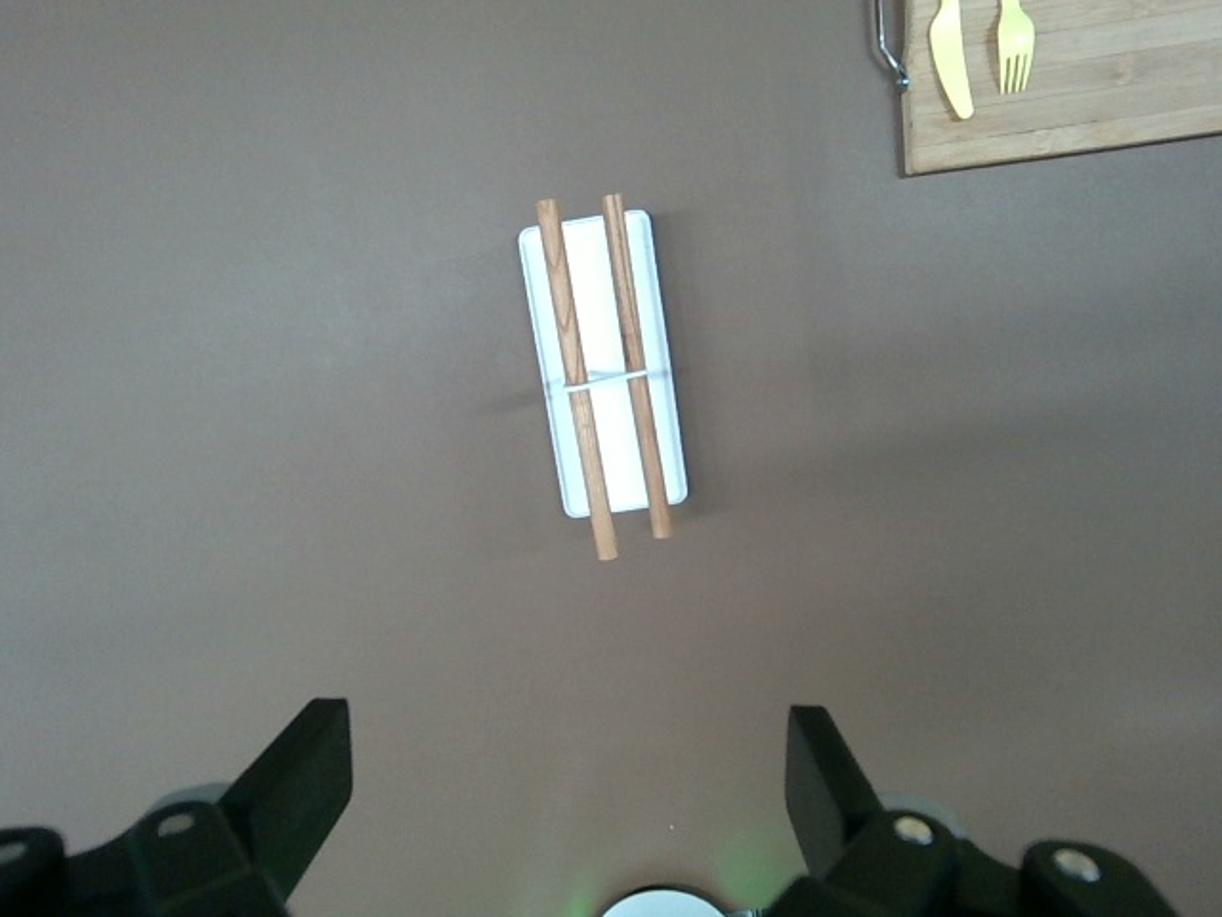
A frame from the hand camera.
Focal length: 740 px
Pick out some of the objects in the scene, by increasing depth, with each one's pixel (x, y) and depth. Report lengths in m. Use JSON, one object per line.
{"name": "brown wooden stick", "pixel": [613, 209], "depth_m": 0.489}
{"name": "yellow fork", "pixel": [1014, 29], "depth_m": 0.540}
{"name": "yellow knife", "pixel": [946, 29], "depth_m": 0.543}
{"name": "wooden tray", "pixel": [1106, 73], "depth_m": 0.551}
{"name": "white rectangular tray", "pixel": [585, 239], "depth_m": 0.583}

